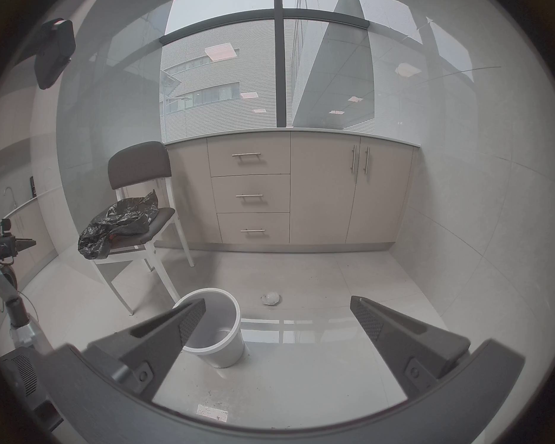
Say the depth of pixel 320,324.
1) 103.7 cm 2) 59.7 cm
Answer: 2
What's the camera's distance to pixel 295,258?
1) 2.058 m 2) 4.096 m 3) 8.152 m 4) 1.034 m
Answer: 4
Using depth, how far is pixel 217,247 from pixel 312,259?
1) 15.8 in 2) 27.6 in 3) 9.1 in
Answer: 2
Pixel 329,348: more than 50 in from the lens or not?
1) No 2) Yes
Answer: 1
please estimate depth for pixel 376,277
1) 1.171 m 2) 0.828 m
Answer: 2
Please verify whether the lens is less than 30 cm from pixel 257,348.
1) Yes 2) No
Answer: 2
